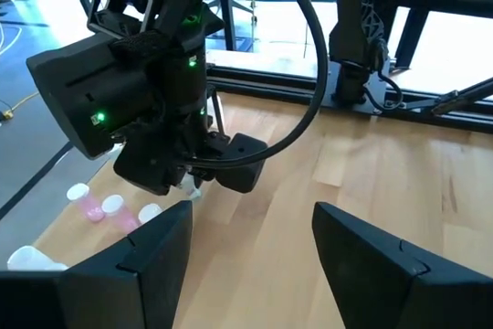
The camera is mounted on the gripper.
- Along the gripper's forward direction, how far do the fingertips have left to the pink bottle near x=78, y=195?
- ~25.0cm
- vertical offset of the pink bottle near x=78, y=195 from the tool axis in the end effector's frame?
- down: 10.9cm
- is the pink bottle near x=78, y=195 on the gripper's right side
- no
